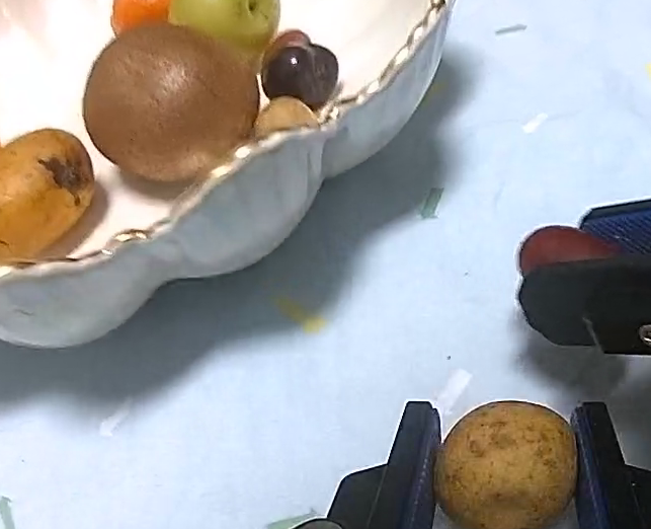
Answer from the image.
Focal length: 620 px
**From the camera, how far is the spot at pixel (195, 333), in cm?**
18.4 cm.

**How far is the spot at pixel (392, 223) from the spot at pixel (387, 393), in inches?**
2.4 in.

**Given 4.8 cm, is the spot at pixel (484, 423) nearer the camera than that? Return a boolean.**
False

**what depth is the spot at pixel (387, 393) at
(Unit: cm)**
15.8 cm.

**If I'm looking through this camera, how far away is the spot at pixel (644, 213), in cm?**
11.9 cm.

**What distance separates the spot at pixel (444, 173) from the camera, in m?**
0.206 m.

